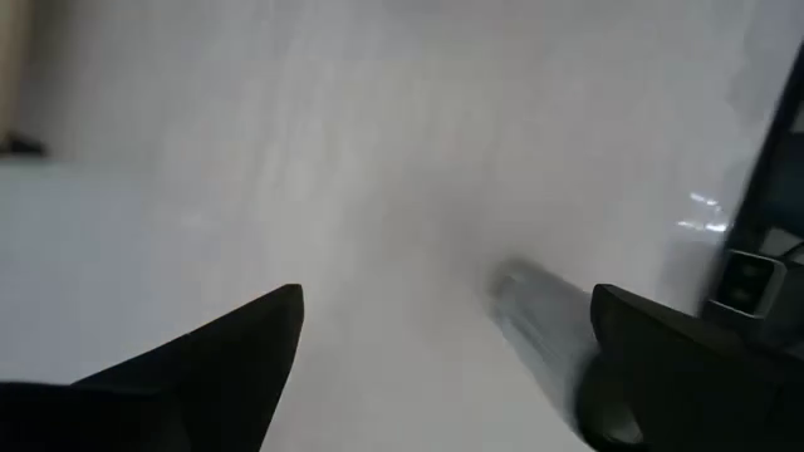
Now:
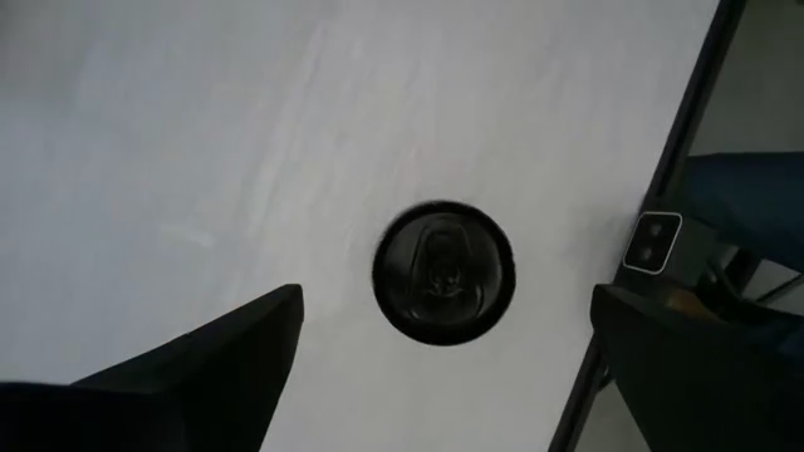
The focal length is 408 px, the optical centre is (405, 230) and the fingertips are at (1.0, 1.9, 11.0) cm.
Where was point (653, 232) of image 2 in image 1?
[747, 273]
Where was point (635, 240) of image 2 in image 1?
[725, 278]
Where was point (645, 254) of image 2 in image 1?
[736, 294]
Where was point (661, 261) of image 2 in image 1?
[754, 305]
